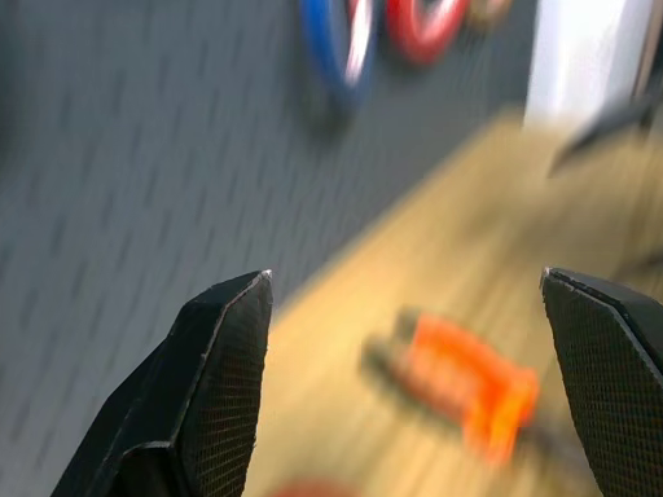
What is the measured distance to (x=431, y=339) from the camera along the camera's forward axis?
0.329 metres

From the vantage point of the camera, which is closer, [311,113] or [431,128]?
[311,113]

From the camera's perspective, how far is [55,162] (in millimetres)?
214

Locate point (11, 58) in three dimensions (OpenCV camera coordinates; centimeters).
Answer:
(-11.5, -6.9, 18.8)

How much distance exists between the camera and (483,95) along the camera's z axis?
576mm

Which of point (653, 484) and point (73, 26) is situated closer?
point (653, 484)

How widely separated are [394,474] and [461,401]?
0.187ft

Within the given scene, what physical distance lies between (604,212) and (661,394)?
417mm

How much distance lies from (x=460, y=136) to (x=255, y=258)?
12.31 inches

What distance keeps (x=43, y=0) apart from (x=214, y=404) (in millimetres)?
187

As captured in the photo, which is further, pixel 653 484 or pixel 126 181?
pixel 126 181

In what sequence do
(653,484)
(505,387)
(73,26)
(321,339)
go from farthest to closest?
(321,339) → (505,387) → (73,26) → (653,484)

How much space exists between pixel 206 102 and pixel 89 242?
0.090 meters

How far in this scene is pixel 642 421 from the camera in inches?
2.63

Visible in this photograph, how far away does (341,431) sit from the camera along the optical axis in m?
0.291

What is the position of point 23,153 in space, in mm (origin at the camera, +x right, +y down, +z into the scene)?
(-119, -37, 203)

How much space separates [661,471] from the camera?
0.063m

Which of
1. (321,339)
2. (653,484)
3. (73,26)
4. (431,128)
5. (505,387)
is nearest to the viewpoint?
(653,484)

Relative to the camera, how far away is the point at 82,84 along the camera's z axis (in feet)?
0.697

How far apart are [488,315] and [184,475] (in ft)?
1.032

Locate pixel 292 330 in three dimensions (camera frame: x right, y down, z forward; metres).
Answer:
(-0.027, 0.057, 0.359)

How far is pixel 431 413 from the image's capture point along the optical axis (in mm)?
294

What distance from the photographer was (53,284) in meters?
0.232
